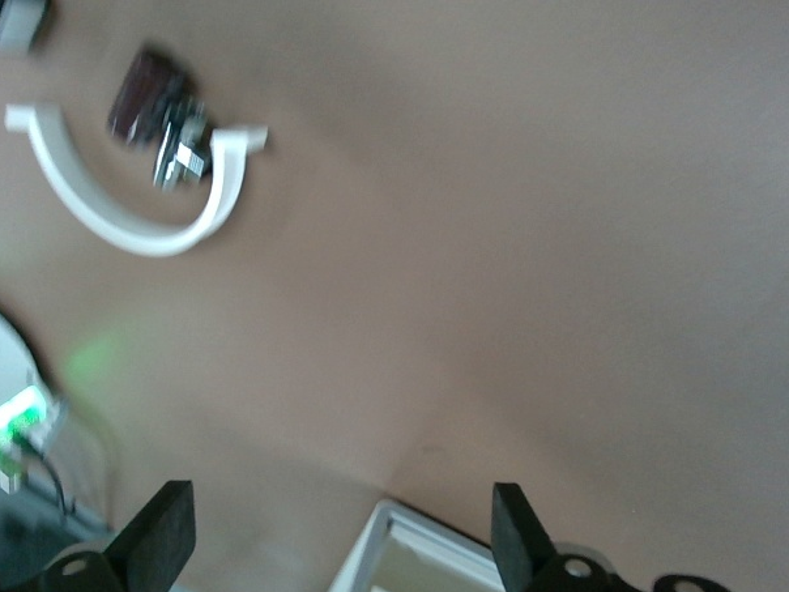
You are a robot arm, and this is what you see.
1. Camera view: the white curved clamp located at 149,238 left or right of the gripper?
left
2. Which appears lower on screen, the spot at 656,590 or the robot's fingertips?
the spot at 656,590
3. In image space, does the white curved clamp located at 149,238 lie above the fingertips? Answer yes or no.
yes
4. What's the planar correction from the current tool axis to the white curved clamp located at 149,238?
0.157m left, 0.103m up
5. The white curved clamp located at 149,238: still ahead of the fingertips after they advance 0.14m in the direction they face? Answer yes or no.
yes
